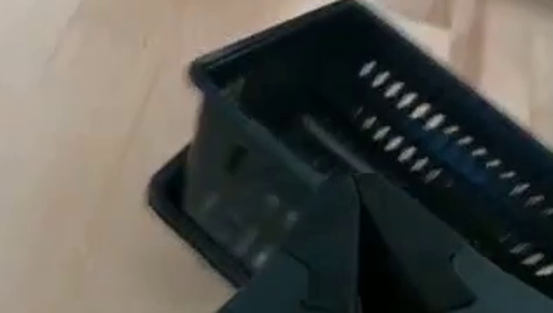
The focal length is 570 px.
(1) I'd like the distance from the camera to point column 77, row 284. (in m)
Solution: Approximately 0.224 meters.
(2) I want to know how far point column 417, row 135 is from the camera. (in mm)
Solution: 228 millimeters from the camera.
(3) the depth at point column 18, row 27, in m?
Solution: About 0.283 meters.
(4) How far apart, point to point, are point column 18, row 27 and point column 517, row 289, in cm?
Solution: Roughly 27.9 centimeters.
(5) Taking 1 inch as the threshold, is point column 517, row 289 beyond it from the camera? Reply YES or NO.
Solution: YES
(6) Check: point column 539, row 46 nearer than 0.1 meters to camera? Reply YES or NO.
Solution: NO
